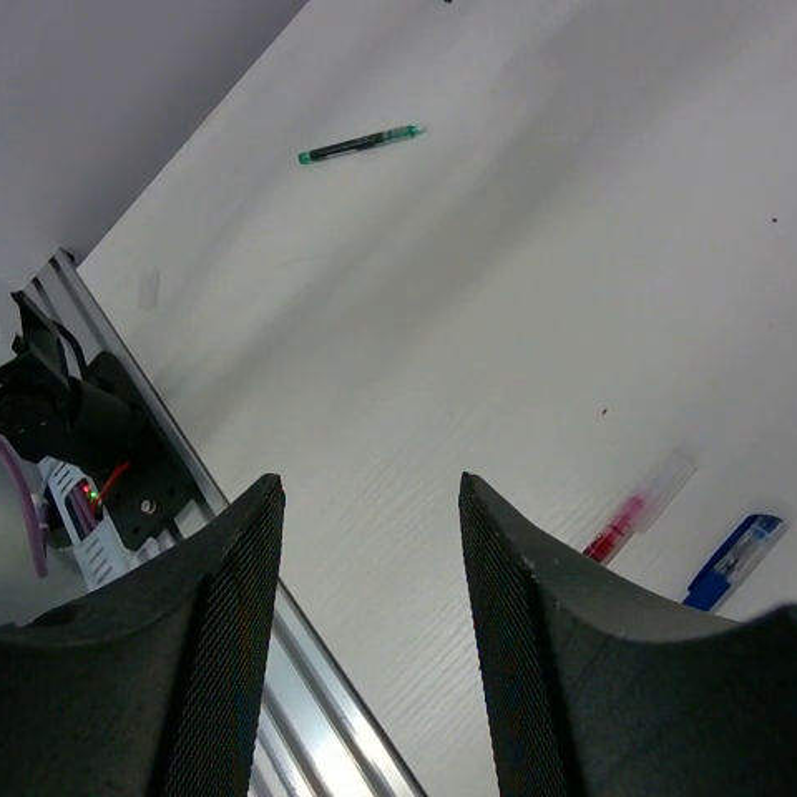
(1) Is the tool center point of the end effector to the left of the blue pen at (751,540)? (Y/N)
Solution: Y
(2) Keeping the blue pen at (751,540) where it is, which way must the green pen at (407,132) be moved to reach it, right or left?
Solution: right
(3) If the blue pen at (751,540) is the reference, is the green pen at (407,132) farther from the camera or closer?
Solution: farther
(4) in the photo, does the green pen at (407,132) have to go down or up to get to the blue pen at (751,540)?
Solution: down
